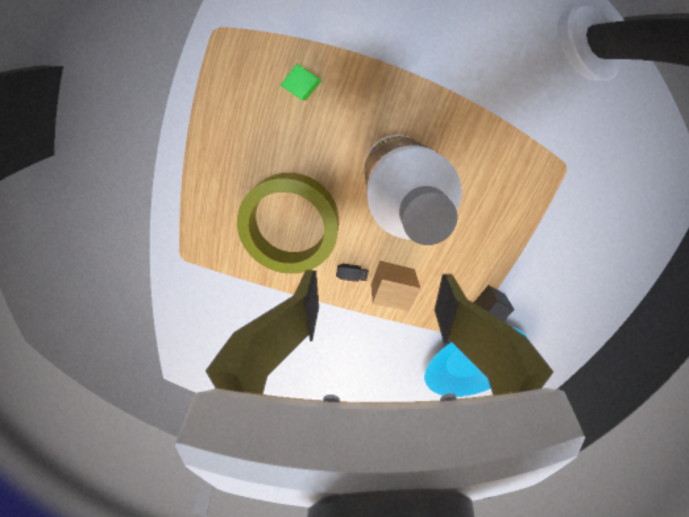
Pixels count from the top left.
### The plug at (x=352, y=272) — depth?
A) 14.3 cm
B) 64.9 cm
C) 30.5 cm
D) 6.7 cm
C)

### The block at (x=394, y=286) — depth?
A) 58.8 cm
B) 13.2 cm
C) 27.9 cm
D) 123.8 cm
C)

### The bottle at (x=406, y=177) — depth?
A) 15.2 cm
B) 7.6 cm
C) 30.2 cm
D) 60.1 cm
A)

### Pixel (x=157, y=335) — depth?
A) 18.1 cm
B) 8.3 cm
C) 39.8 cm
C)

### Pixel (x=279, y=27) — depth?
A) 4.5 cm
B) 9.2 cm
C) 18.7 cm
C)

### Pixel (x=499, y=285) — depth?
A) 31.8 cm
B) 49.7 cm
A)

